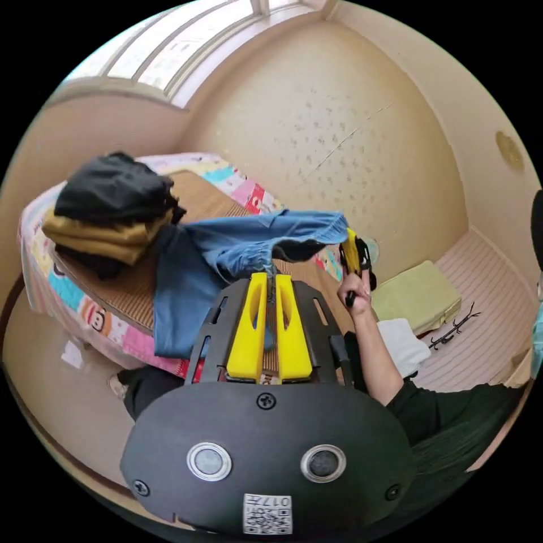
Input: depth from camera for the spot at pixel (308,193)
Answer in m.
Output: about 1.468 m
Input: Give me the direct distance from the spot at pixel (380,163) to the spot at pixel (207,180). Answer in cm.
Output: about 166.0 cm
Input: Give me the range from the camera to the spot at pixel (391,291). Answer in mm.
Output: about 1944 mm
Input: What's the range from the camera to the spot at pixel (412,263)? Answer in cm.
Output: about 186.3 cm
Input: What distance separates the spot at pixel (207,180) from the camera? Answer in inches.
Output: about 31.3 in
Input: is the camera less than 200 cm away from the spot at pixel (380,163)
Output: yes
